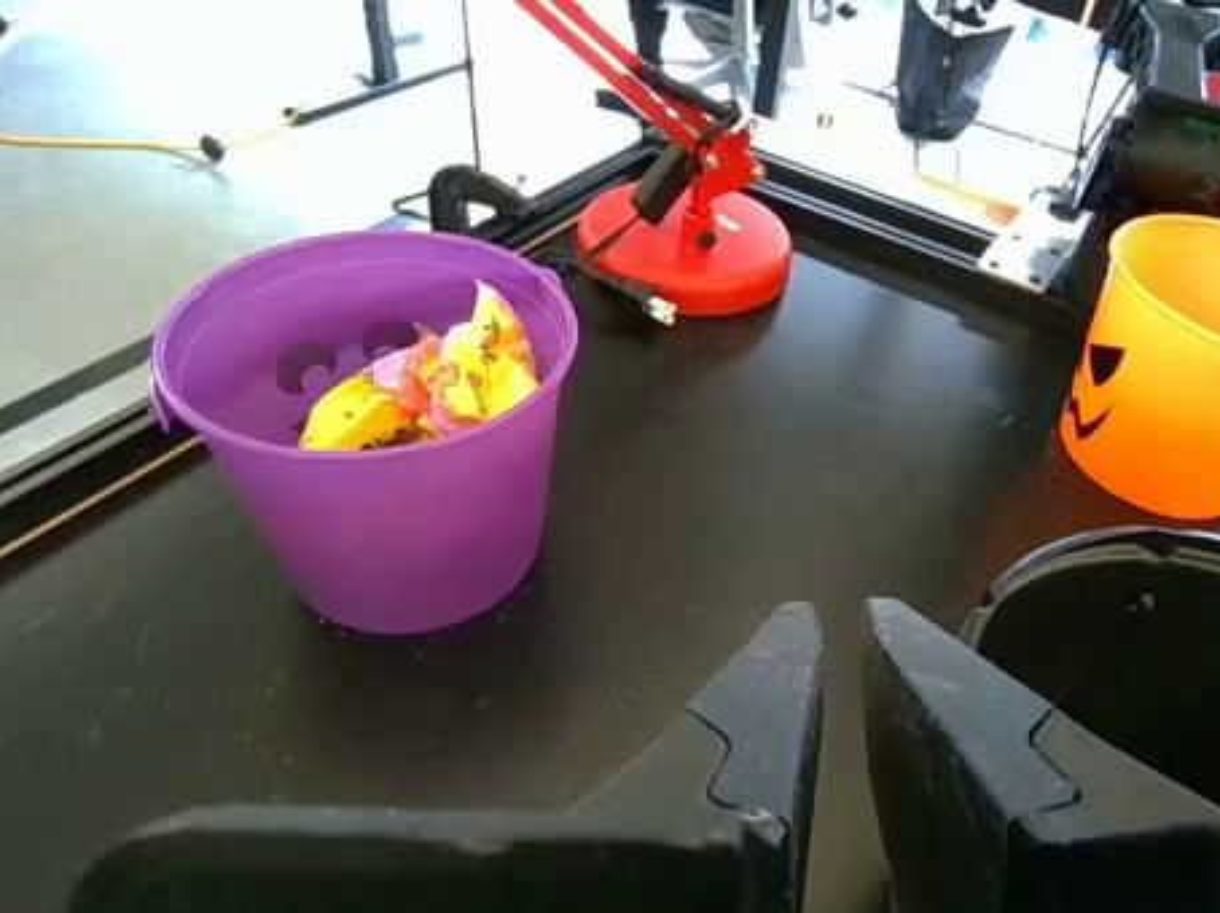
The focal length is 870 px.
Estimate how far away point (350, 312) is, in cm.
38.0
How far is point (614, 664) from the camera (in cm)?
36.9
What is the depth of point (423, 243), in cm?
37.4
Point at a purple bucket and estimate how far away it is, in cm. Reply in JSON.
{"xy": [380, 524], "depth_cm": 30.4}
